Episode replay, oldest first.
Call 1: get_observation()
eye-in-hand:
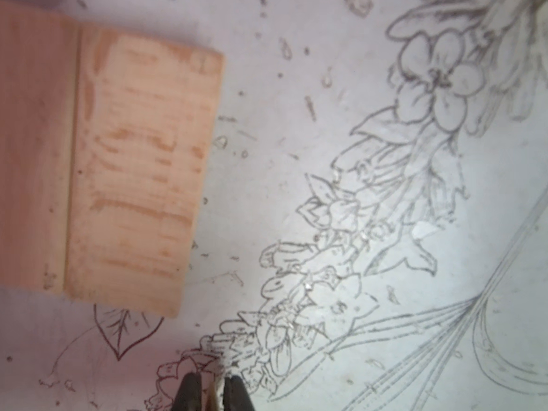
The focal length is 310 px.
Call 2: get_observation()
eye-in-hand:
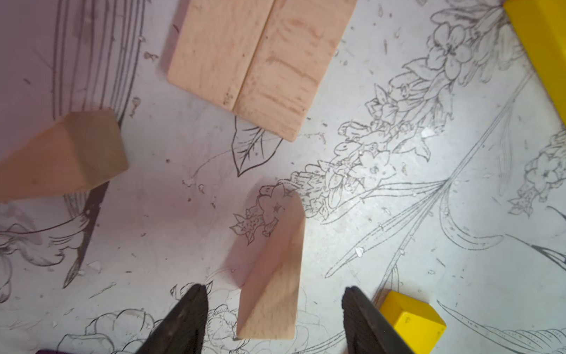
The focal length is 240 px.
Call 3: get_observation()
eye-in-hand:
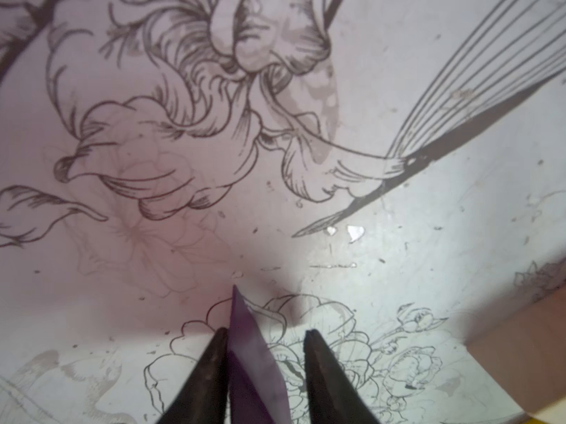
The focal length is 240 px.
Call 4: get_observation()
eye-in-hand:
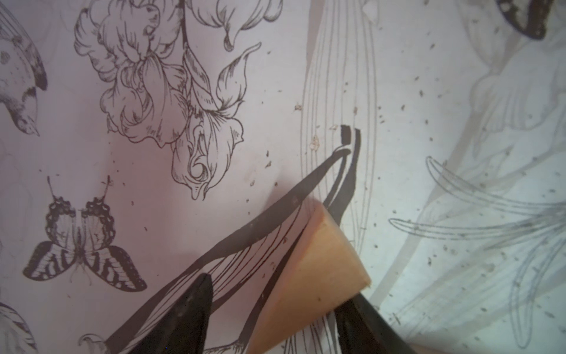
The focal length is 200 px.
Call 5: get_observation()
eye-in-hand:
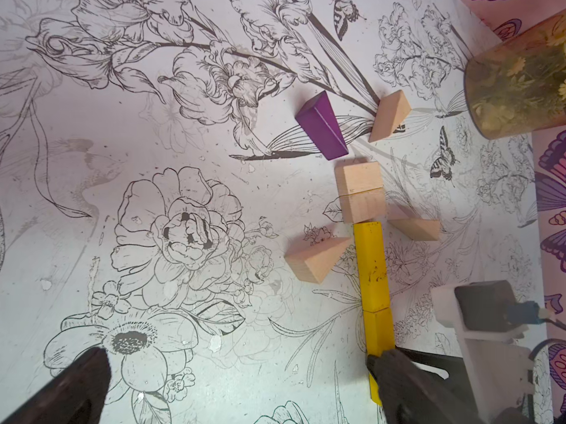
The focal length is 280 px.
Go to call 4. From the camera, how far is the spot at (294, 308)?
74mm

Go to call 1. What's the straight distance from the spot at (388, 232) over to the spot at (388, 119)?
29mm

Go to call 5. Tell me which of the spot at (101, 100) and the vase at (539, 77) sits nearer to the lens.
The spot at (101, 100)

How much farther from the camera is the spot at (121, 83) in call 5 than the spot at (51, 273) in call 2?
62mm

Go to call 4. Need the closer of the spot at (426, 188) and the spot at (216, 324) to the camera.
The spot at (426, 188)

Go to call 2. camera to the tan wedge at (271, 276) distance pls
105mm

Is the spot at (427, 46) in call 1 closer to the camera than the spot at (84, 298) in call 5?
Yes

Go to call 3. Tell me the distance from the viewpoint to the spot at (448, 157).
89mm

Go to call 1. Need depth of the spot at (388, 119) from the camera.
87mm

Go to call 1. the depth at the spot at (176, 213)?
69mm

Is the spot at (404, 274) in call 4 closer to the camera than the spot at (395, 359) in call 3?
Yes

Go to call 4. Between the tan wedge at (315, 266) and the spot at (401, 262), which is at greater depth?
The spot at (401, 262)

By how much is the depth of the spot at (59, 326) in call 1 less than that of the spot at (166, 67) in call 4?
28mm

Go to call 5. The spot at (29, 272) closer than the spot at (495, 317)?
Yes

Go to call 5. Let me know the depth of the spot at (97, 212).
178mm

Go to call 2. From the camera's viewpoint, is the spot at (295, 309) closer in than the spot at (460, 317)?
Yes

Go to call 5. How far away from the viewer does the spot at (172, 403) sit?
199mm

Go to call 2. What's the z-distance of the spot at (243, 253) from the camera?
134mm

